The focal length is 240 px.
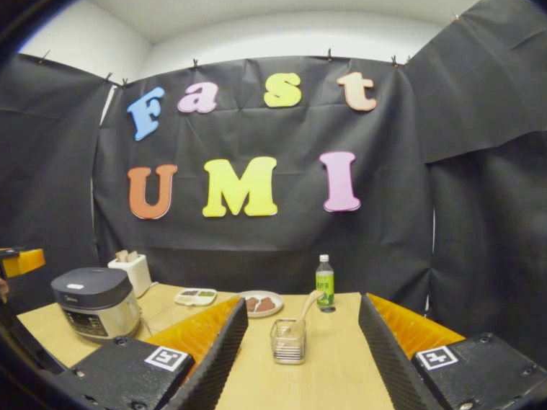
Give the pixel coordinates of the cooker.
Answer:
[97,302]

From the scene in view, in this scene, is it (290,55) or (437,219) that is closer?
(437,219)

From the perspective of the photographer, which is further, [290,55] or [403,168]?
[290,55]

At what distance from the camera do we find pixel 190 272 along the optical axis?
1053mm

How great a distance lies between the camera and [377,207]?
961 mm

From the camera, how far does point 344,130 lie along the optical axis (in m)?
1.02

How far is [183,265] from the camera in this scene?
1056mm

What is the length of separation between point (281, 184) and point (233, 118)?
475 millimetres

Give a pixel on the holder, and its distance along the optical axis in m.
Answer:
(289, 340), 0.430 m

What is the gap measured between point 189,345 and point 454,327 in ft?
3.65

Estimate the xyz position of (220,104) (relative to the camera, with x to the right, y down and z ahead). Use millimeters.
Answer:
(-297, -612, 1114)

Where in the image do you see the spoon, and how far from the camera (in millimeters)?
(307, 303), 531 millimeters

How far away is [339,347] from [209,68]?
1.59 meters

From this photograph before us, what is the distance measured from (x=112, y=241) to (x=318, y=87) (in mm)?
1465

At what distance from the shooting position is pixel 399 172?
947 mm

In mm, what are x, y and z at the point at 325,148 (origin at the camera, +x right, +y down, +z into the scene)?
(238, -301, 1031)

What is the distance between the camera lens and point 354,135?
3.291ft

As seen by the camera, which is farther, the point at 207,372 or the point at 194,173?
the point at 194,173

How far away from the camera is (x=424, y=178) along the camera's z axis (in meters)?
0.91

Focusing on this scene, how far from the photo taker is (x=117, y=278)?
517 mm
